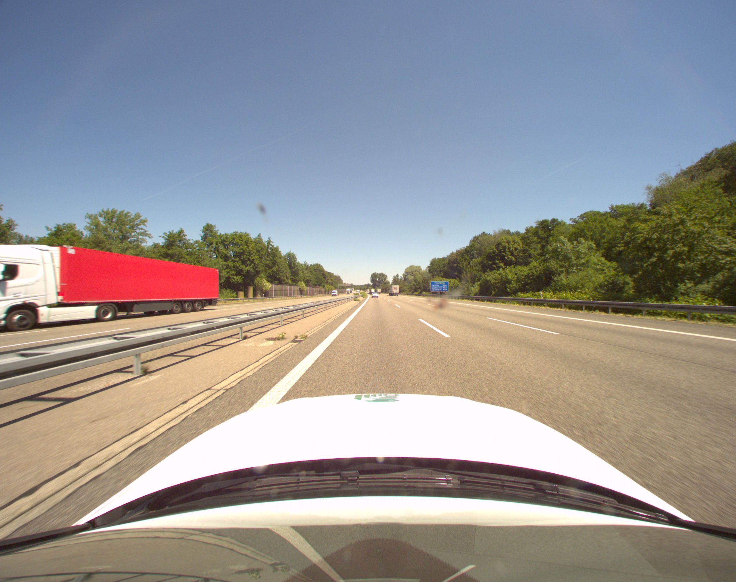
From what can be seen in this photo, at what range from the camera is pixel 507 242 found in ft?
239

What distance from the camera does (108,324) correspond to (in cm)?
1457

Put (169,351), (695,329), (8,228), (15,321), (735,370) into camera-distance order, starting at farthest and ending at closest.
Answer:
(8,228)
(15,321)
(695,329)
(169,351)
(735,370)

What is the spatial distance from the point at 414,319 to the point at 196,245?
51506mm

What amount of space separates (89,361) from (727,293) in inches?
918

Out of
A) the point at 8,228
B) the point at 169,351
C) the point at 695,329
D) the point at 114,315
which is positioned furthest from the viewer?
the point at 8,228

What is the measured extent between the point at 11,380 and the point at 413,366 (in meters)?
5.50

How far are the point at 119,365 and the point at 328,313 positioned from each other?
14448mm

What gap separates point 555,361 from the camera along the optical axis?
5.76 metres

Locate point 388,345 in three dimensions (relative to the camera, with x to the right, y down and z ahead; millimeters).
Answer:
(420, 1563, 7772)

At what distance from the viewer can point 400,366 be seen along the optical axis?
18.3 feet

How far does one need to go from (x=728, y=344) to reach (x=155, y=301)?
27739mm

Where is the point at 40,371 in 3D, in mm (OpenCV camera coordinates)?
(-4097, 994, 3389)

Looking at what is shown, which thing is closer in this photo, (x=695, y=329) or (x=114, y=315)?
(x=695, y=329)

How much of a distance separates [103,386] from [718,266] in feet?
86.8

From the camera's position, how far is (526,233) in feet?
212

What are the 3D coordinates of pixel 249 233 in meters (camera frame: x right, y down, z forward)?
(-26.35, -11.75, 58.70)

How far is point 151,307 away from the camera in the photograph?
63.7ft

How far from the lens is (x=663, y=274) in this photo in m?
16.5

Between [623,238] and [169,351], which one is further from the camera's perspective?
[623,238]

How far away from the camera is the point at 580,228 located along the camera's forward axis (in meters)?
43.4

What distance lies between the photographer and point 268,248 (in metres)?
68.5

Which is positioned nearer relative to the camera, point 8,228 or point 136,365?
point 136,365
